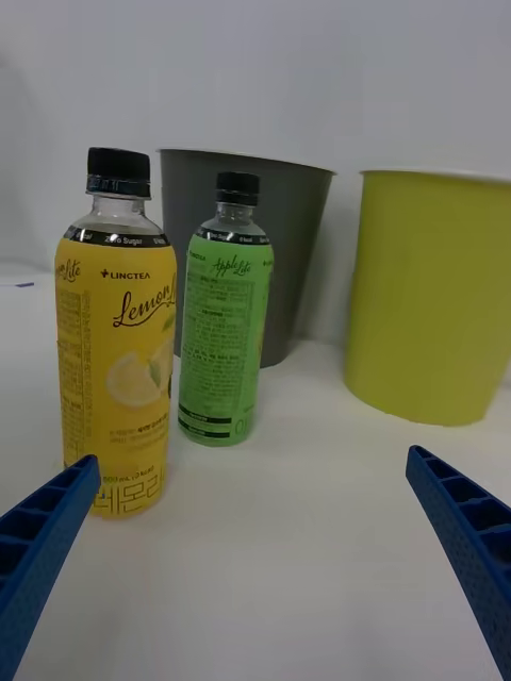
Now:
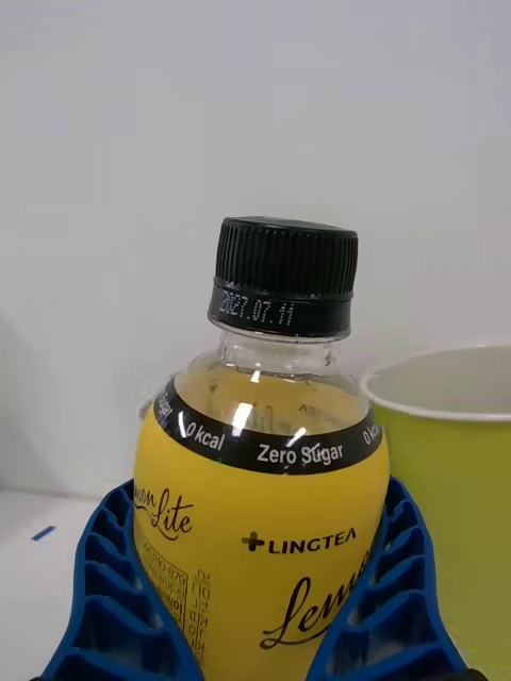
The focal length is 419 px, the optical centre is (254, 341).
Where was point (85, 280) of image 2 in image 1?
[118, 48]
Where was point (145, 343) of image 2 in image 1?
[162, 129]
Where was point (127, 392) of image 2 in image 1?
hidden
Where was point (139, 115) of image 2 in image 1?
out of view
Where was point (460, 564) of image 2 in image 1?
[388, 322]
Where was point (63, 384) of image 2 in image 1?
[70, 158]
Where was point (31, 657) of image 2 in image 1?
[15, 341]
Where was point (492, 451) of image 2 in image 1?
[445, 211]
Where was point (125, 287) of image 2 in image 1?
[157, 65]
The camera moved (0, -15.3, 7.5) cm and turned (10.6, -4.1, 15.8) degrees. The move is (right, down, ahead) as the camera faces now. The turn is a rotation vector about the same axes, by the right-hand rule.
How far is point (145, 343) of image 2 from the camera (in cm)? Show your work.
In image 1: (162, 129)
Lens distortion: small
Corrected for the turn = (162, 129) rotated by (-10.6, 4.1, -15.8) degrees = (158, 246)
Disparity in y = 246 - 343 = -97 px
Pixels from centre = 246 - 341 = -95 px
Depth = (focal length · move down - pixels from centre · move ahead) / disparity = (419 · (-15.3) - (-95) · 7.5) / (-97) = (-6410.7 - (-712.5)) / (-97) = -5698.2 / (-97) = 58.7 cm
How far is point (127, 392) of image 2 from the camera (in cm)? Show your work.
In image 1: hidden, so can't triangulate
Estimated depth ≈ 61.5 cm
